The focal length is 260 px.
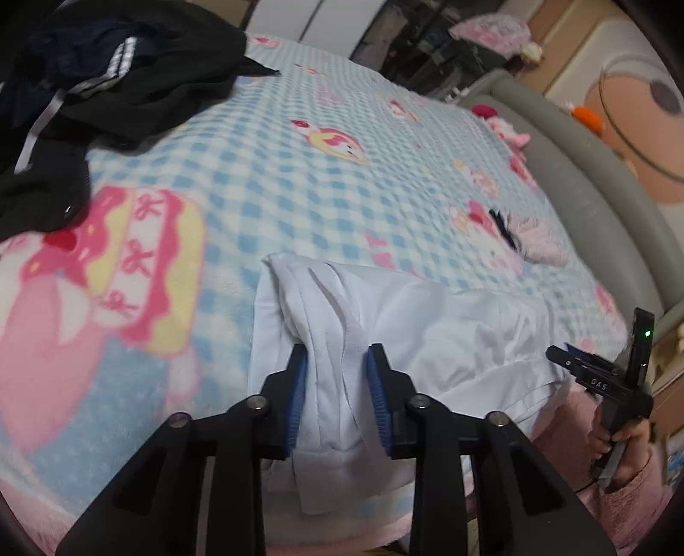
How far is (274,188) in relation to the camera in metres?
0.21

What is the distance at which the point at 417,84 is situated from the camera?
161.2 cm

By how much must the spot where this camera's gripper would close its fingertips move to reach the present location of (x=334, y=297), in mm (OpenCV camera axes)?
(0, -28, 4)

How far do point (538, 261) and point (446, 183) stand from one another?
0.26m

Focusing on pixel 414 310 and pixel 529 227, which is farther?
pixel 529 227

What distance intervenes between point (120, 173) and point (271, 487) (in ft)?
0.77

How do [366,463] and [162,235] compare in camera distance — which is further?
[162,235]

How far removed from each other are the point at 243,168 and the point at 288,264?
0.12 m

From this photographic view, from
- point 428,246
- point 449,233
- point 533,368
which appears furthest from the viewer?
point 449,233

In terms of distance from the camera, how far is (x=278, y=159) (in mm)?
245

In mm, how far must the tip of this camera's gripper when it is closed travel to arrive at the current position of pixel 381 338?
27

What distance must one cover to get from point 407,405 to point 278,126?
344 millimetres

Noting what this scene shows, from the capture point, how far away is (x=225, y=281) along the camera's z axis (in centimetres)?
14.2

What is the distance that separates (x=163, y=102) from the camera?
0.18 m

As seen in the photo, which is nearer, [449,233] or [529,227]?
[449,233]

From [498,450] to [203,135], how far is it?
299 millimetres

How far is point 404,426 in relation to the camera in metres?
0.07

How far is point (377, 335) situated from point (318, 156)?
0.24 meters

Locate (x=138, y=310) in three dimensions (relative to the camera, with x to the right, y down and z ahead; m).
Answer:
(-0.097, 0.013, 0.104)

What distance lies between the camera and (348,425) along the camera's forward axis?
10.8 centimetres

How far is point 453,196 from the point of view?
44.6cm

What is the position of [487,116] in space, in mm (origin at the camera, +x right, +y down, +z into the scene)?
(690, -757, 865)

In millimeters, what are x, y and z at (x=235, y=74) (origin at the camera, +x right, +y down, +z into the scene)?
(-153, -322, 289)

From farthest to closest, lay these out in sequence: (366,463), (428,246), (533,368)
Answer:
(428,246) → (533,368) → (366,463)

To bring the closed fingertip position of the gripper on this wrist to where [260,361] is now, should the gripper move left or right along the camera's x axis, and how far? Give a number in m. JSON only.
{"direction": "left", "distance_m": 0.038}

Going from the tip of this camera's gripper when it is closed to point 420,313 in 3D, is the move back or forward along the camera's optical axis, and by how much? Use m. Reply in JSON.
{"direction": "forward", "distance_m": 0.026}

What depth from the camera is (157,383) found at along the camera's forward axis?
0.08 metres
